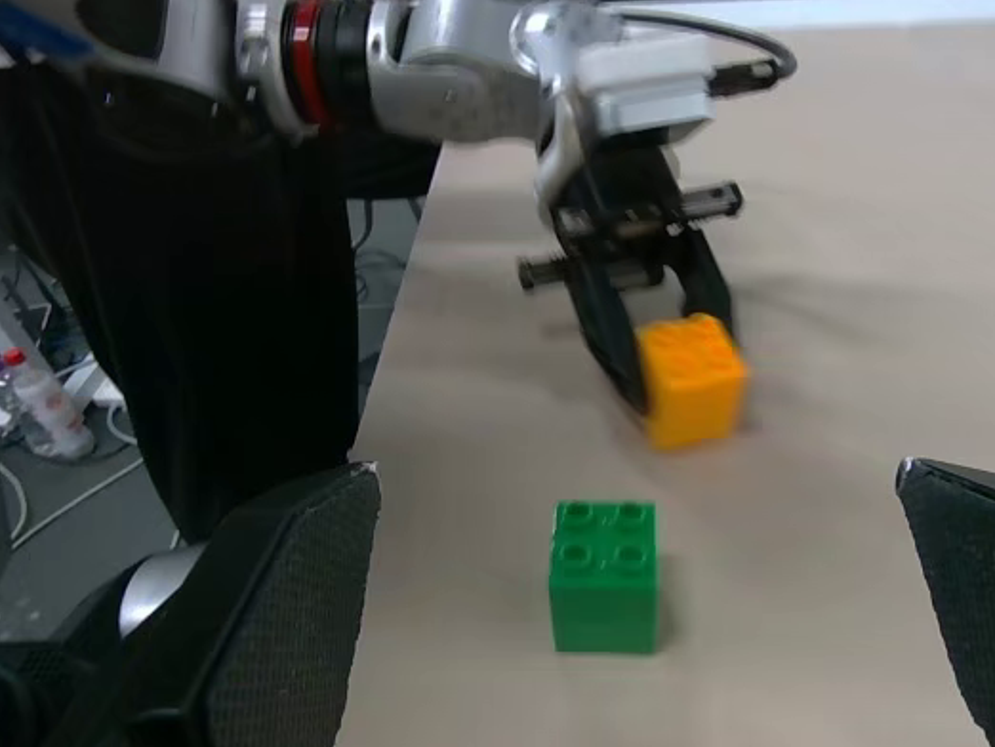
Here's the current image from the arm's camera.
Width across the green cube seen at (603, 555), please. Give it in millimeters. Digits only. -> 29
